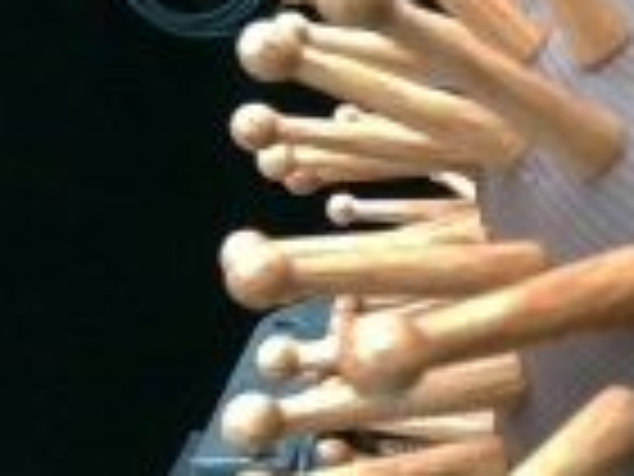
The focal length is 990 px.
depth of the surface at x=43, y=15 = 134 centimetres.
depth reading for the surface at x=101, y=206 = 138 centimetres.
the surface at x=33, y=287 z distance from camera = 132 centimetres.
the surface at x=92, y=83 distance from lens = 138 centimetres.
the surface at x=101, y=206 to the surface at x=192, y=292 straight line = 18 centimetres.
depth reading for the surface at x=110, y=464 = 137 centimetres.
